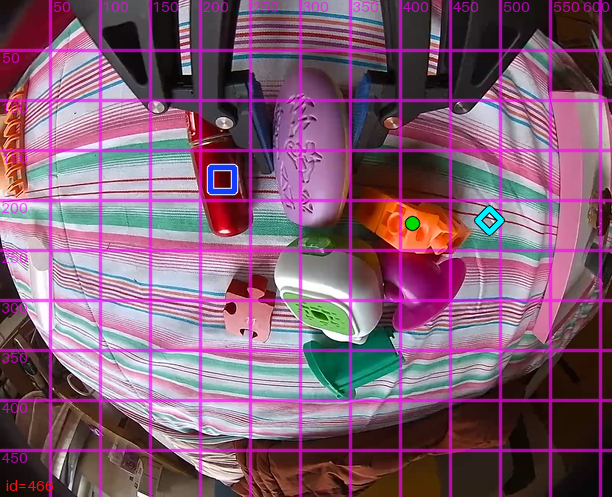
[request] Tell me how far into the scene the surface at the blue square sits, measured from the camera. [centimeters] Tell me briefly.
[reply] About 10.3 cm.
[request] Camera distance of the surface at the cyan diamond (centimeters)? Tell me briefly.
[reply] About 13.5 cm from the camera.
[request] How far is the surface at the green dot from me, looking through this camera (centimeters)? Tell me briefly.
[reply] 9.3 cm, roughly.
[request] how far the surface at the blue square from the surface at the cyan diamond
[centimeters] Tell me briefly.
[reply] Around 17.5 cm, point to point.
